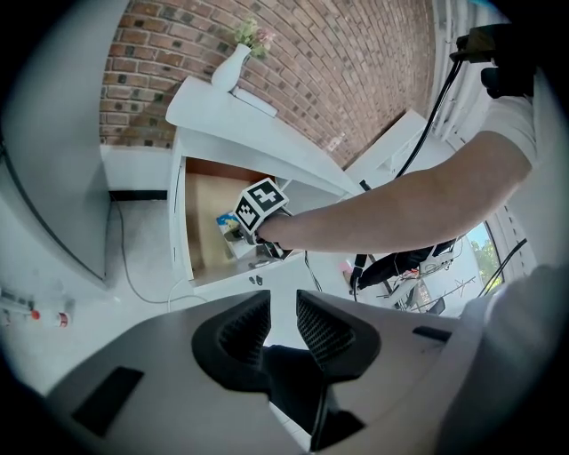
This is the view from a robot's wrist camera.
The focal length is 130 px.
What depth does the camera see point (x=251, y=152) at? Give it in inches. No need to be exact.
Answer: 10
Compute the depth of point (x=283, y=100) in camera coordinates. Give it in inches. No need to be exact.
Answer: 27
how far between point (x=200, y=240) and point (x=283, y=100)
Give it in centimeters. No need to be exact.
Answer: 93
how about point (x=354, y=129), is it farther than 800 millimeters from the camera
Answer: Yes.
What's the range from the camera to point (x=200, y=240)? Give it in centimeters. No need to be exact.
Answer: 33
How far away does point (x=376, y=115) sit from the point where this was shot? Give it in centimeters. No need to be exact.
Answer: 110
